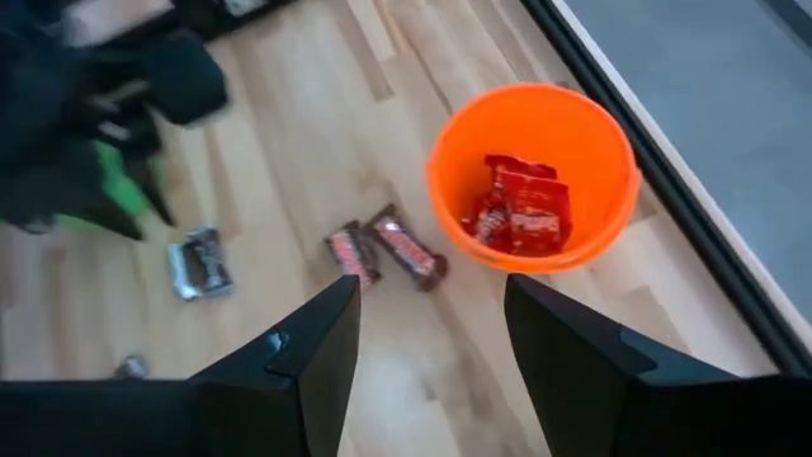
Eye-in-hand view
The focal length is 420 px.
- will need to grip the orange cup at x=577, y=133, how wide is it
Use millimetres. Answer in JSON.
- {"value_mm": 148}
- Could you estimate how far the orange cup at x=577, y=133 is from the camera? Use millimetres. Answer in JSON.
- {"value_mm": 337}
